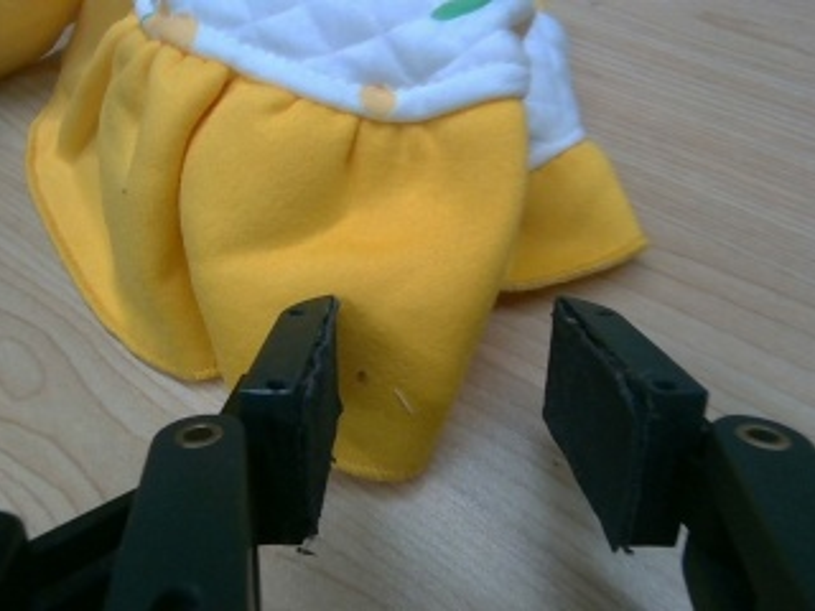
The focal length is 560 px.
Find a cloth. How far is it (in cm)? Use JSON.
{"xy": [296, 148], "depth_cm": 9.7}
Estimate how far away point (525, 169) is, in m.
0.094
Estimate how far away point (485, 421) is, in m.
0.121
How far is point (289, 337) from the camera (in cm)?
8.2
